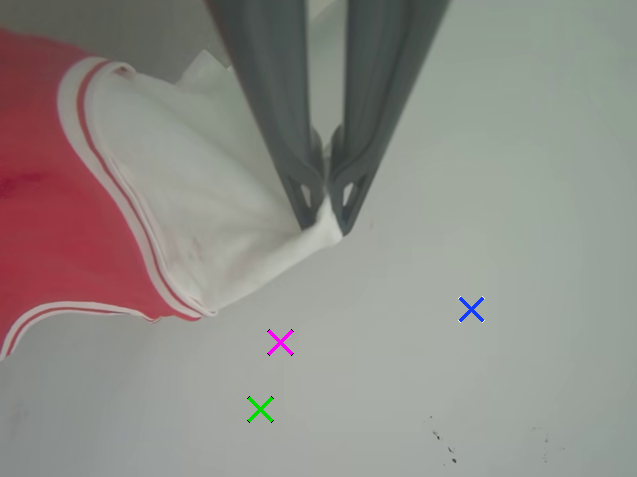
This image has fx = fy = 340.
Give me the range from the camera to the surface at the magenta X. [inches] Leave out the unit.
16.7

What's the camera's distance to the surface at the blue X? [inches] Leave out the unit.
14.7

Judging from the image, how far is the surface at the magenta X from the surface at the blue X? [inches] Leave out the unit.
9.2

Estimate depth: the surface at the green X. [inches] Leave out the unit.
15.7

